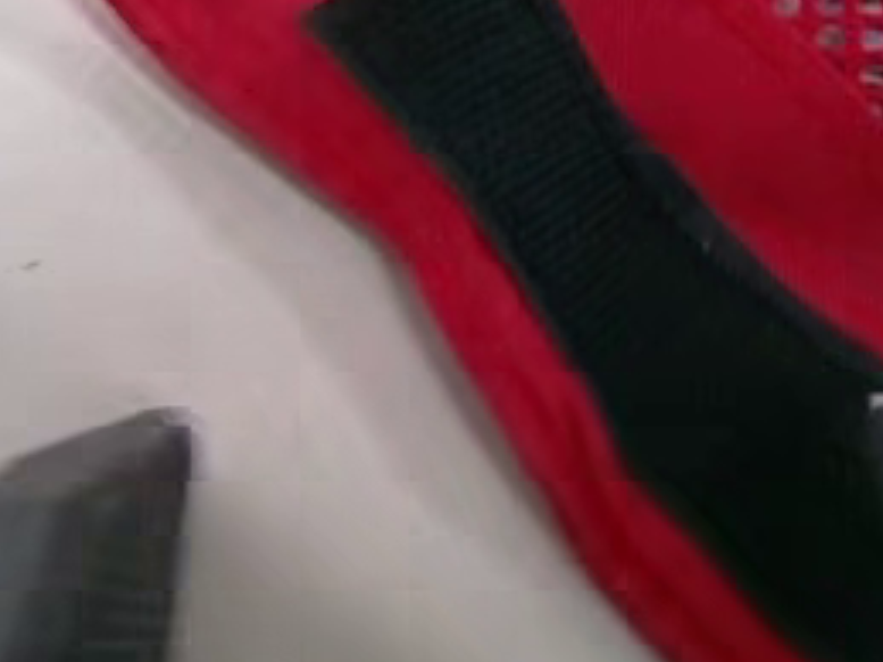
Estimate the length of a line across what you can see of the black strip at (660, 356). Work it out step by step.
True span ≈ 1.9 cm
Endpoints: (602, 405), (762, 272)
Span in pixels = √((762 - 602)² + (405 - 272)²) = 208 px
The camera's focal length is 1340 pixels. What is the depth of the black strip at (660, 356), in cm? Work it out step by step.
Depth = focal length · true span / span in pixels = 1340 · 1.9 / 208 = 12.2 cm
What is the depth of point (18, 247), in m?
0.111
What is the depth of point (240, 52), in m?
0.122
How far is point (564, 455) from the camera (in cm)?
11.3
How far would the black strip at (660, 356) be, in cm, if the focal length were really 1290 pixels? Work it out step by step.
Depth = focal length · true span / span in pixels = 1290 · 1.9 / 208 = 11.8 cm
